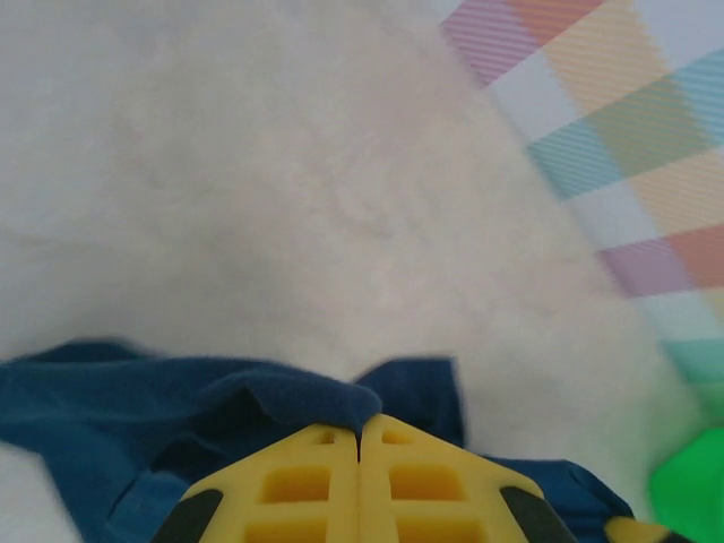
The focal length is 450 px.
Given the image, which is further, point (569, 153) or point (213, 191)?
point (569, 153)

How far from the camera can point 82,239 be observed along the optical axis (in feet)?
0.995

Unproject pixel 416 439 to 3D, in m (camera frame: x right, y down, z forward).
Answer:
(0.011, 0.029, 0.078)

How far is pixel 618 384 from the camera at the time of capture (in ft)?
1.830

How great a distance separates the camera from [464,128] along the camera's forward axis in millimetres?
496

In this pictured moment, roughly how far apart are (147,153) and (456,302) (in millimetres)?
309

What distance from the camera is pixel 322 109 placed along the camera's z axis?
16.20 inches

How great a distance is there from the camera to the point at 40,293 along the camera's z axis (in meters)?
0.287

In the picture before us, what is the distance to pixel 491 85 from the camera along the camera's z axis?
515 mm

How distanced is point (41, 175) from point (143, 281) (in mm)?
96

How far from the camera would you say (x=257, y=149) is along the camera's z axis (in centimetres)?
37.5

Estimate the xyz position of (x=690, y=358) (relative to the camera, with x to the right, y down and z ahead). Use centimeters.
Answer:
(46.9, 11.9, 61.4)

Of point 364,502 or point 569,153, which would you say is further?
point 569,153

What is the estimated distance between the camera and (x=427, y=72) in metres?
0.482

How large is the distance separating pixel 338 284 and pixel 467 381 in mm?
169

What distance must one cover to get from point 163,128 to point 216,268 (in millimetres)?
116

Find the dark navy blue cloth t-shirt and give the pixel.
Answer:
[137,396]

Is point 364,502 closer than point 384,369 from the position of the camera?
Yes
